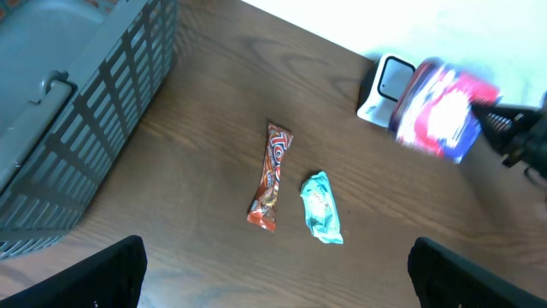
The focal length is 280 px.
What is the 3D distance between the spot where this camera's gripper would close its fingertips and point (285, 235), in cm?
38.7

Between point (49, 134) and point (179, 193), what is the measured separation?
25.1 centimetres

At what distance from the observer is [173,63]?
0.510 metres

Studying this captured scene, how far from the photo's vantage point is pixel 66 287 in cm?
6.4

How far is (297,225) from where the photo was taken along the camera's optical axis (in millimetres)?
478

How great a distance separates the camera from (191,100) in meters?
0.496

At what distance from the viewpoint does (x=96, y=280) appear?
0.074 meters

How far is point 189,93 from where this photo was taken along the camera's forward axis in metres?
0.500

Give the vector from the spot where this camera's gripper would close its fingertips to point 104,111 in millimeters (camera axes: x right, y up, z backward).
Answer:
(-170, 76, -181)

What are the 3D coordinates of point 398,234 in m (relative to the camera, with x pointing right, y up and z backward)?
(0.235, -0.154, -0.527)

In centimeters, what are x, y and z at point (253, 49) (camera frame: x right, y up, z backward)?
(-4.5, 21.5, -56.8)

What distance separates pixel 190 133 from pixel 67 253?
0.800 feet

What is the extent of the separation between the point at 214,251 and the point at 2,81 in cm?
40.6

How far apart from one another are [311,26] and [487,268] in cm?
62.7

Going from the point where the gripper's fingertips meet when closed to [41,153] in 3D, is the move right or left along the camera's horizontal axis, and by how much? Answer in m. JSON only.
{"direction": "left", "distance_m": 0.174}

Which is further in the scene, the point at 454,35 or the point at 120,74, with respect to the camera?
the point at 454,35

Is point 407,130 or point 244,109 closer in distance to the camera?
point 407,130

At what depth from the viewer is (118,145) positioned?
37.8cm

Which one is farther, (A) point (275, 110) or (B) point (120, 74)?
(A) point (275, 110)

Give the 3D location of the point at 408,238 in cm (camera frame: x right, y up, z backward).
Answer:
(25.6, -16.1, -53.0)

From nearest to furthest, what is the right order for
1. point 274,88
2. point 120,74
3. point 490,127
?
point 120,74 < point 490,127 < point 274,88

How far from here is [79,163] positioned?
0.274m

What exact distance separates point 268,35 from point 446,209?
52.4 cm

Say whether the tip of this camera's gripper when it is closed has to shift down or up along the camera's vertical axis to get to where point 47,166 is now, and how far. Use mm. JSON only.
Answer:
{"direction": "up", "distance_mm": 24}

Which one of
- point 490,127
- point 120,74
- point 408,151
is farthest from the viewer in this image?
point 408,151

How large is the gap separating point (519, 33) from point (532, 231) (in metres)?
0.435

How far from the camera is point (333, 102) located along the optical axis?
58.3 cm
